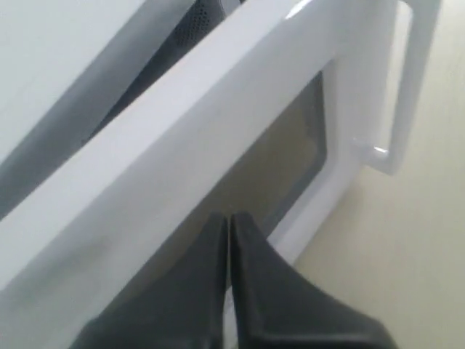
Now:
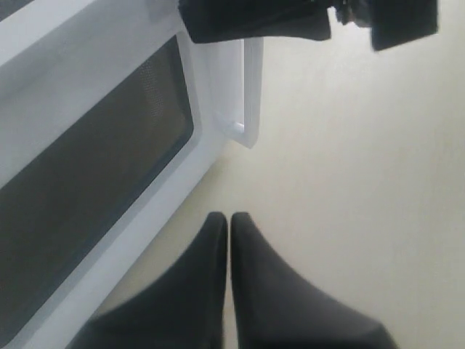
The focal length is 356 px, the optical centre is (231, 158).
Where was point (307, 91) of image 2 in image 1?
[437, 96]
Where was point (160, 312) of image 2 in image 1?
on the gripper
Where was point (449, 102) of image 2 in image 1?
out of view
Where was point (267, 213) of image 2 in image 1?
[406, 244]
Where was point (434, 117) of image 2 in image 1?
out of view
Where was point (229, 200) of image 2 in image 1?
[357, 228]
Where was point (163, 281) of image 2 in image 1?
on the gripper
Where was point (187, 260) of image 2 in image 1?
on the gripper
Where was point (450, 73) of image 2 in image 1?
out of view
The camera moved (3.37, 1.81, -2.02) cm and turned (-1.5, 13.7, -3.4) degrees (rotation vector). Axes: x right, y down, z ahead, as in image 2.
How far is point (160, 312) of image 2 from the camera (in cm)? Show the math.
In image 1: it moves with the camera, so can't triangulate
Depth by eye ~ 6.0 cm
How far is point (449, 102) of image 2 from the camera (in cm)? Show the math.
In image 1: out of view, so can't triangulate
Depth by eye ~ 44.9 cm
